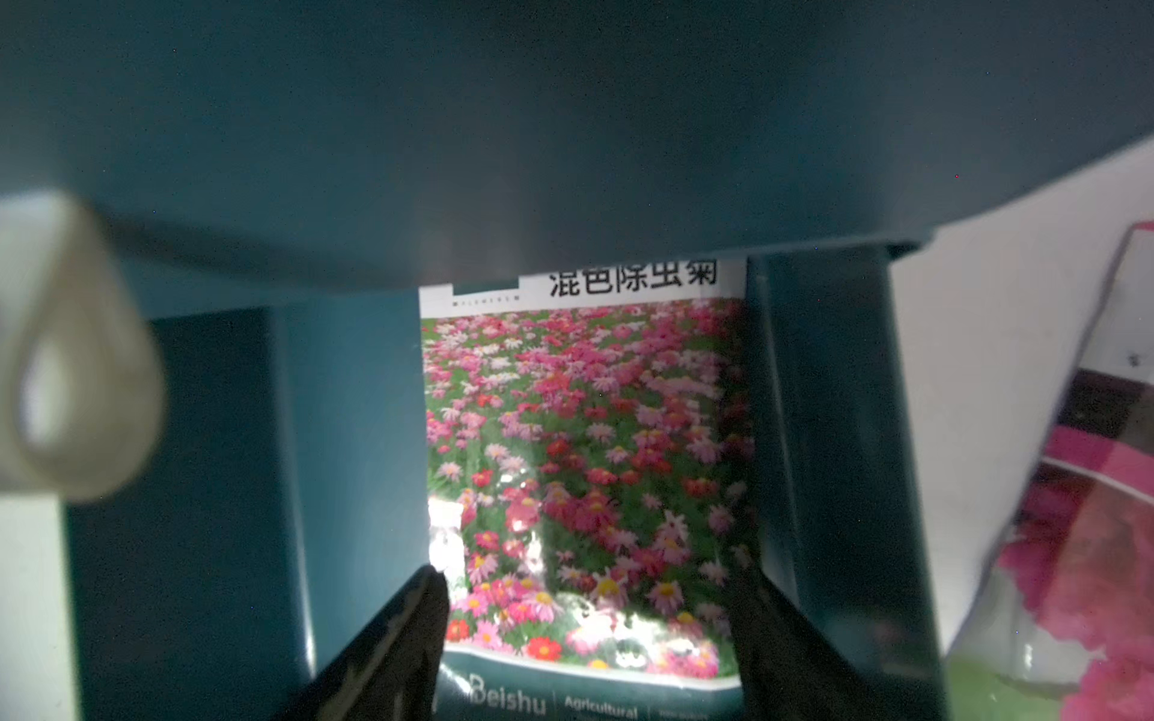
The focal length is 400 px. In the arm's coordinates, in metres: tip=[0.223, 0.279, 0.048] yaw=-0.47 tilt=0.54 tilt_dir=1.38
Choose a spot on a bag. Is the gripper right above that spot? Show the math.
Bag: pixel (591, 434)
Where the gripper would land: (599, 530)
Gap right in the image ≈ -0.002 m
Gap up in the image ≈ 0.029 m
Image right, in the arm's axes = (cos(yaw), sin(yaw)) = (cos(-0.47), sin(-0.47)) = (0.892, -0.453)
Image up, in the arm's axes = (-sin(yaw), cos(yaw)) = (0.453, 0.892)
Move = gap right × image right + gap up × image up = -0.002 × (0.892, -0.453) + 0.029 × (0.453, 0.892) = (0.011, 0.027) m
New position = tip + move = (0.223, 0.279) + (0.011, 0.027) = (0.234, 0.306) m
Distance to move = √(0.011² + 0.027²) = 0.029 m
Lined up (within 0.02 m)? 0.029 ≥ 0.02, so no
